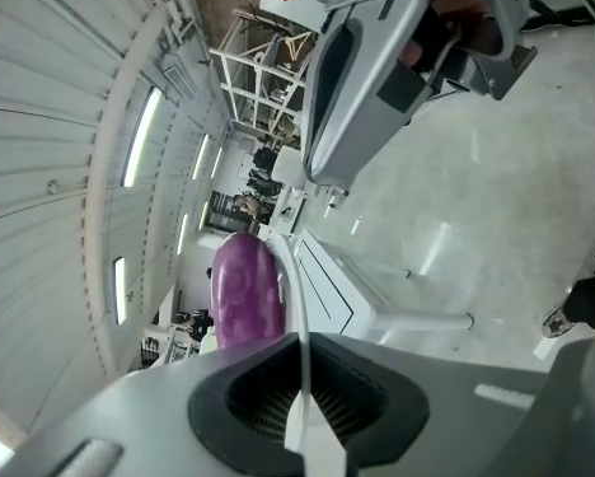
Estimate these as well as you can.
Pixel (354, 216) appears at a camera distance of 195.8 cm.
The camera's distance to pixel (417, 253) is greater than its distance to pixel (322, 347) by 102.3 cm.
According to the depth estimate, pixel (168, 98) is 232.9 cm from the camera.
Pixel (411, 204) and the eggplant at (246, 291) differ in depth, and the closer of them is the eggplant at (246, 291).
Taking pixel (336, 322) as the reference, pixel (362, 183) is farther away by 146.1 cm.
